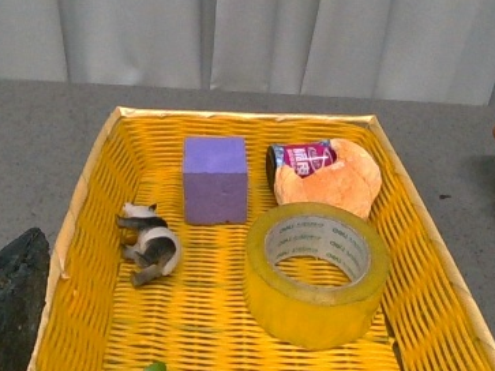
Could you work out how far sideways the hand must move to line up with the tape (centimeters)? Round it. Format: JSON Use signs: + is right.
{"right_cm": 5}
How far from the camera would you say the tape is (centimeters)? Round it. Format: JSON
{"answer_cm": 38}
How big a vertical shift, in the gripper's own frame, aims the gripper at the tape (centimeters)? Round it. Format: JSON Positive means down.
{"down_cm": 22}
